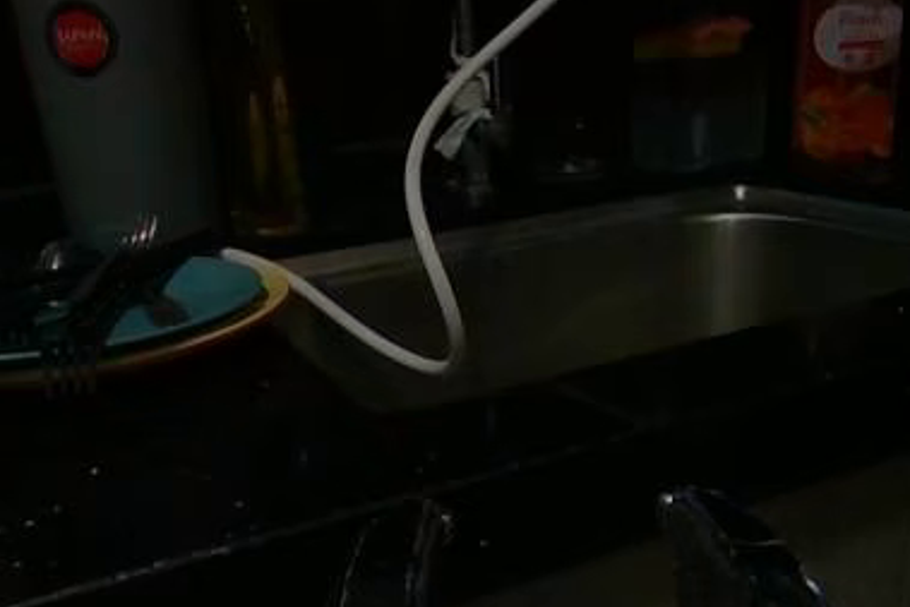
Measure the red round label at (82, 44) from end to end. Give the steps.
Physical span: about 4.1 cm
Opposite edges: (82, 5), (82, 73)
Apparent span = 73 - 5 = 68 px
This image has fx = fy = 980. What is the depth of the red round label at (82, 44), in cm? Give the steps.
Depth = focal length * physical span / apparent span = 980 * 4.1 / 68 = 59.1 cm
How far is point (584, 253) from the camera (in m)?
0.861
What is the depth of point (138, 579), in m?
0.292
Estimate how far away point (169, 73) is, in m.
0.657
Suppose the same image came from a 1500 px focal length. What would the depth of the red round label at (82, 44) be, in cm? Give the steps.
Depth = focal length * physical span / apparent span = 1500 * 4.1 / 68 = 90.4 cm
